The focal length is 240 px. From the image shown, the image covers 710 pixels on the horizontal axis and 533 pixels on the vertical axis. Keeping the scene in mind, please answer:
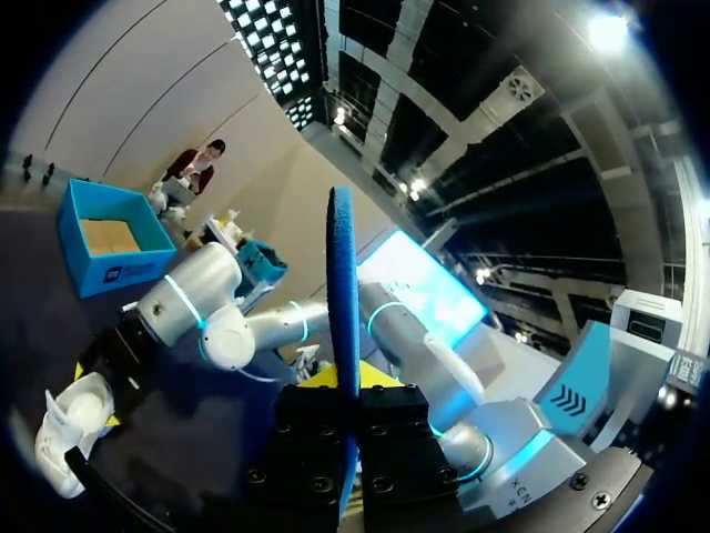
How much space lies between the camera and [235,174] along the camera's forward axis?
7.202 ft

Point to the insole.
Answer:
[341,279]

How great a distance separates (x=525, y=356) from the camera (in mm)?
2202

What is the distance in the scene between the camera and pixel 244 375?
2.293ft

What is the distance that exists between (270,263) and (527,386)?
2.840m

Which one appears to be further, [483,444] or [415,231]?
[415,231]

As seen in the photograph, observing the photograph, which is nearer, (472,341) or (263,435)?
(263,435)

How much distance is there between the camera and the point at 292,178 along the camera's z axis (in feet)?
7.737

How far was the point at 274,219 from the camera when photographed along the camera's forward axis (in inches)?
92.72

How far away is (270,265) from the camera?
161.4 centimetres

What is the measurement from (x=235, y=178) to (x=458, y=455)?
2797 mm

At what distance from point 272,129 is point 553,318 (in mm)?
7472

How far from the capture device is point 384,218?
226.4 cm

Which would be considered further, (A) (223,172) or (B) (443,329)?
(A) (223,172)

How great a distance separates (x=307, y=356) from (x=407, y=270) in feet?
3.457

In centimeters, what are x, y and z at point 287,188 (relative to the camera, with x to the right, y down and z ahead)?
(-70.4, -90.6, 235.8)

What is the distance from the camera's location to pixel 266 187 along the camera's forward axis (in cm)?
236.5

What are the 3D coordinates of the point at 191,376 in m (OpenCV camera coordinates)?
(-0.445, 0.288, 0.485)
